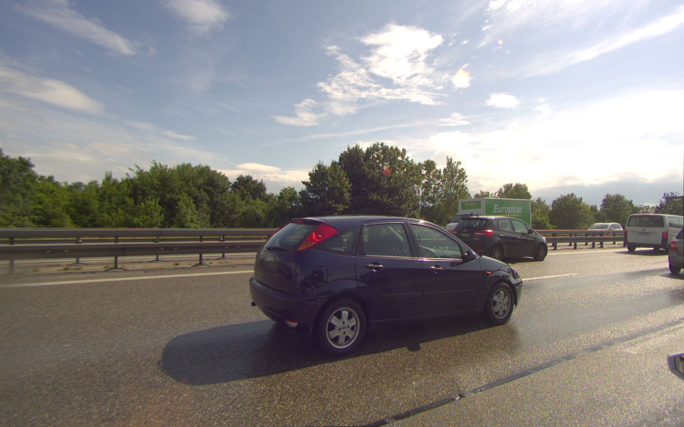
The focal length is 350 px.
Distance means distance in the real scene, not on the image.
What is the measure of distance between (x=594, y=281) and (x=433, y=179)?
150 ft

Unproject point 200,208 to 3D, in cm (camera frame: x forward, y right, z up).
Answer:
(5125, -2105, 109)

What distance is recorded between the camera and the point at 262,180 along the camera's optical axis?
74.1 m

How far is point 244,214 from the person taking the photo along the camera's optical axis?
3910 cm

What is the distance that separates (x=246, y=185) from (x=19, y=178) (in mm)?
33984

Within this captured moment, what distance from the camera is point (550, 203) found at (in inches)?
2693

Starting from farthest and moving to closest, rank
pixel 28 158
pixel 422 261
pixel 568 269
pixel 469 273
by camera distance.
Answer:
pixel 28 158, pixel 568 269, pixel 469 273, pixel 422 261

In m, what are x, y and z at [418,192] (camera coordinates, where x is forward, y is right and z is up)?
(51.46, 10.89, 3.37)

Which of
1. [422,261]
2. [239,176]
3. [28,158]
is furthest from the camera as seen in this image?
[239,176]

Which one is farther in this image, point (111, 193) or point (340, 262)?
point (111, 193)

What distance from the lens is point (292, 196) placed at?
40890mm

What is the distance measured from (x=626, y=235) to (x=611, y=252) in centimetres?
340

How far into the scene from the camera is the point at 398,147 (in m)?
47.9

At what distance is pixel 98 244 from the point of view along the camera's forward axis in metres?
8.58

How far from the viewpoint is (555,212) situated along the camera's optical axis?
2706 inches

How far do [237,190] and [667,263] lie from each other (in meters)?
65.6

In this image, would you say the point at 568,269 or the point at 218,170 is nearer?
the point at 568,269

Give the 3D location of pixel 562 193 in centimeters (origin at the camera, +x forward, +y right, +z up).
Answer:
(6743, 4189, 429)

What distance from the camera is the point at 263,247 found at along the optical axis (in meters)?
3.59

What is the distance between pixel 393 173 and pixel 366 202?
17.0 ft

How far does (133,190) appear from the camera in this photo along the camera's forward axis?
2201 inches

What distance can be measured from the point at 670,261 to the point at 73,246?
634 inches

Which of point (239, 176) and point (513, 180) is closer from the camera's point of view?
point (513, 180)
